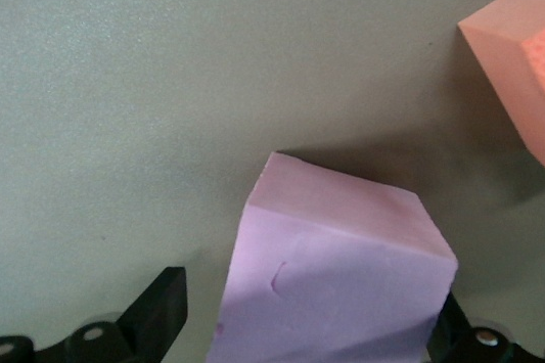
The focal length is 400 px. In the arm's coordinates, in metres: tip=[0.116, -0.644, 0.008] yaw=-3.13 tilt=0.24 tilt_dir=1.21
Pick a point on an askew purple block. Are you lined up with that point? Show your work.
Askew purple block: at (342, 274)
Spot straight below the gripper: (308, 266)
Offset right in the image ≈ 0.018 m
Offset up in the image ≈ 0.039 m (measured parallel to the ground, though from here the point appears below the landing spot)
Image right, in the arm's axes = (cos(yaw), sin(yaw)) = (cos(-3.13), sin(-3.13)) = (-1.000, -0.012)
Image up, in the arm's axes = (-sin(yaw), cos(yaw)) = (0.012, -1.000)
Move = offset right × image right + offset up × image up = 0.018 × (-1.000, -0.012) + 0.039 × (0.012, -1.000) = (-0.018, -0.039) m
New position = tip + move = (0.116, -0.644) + (-0.018, -0.039) = (0.098, -0.683) m
Length of the move = √((-0.018)² + (-0.039)²) = 0.043 m
Lined up (within 0.02 m)? 0.043 ≥ 0.02, so no
